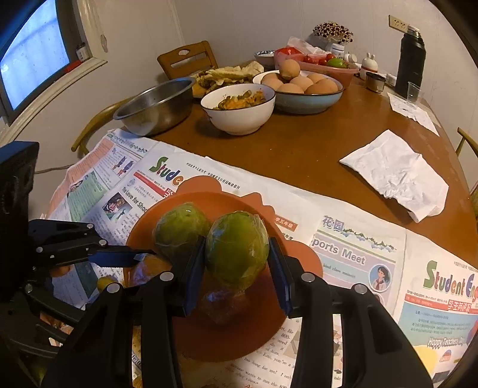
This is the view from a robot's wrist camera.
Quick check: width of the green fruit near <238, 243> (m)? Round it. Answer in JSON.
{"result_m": 0.04}
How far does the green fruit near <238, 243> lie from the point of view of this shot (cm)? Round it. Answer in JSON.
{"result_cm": 10}
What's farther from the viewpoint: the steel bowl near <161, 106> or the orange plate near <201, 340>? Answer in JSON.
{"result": "steel bowl"}
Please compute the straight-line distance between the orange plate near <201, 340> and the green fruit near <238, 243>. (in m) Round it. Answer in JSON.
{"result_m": 0.08}
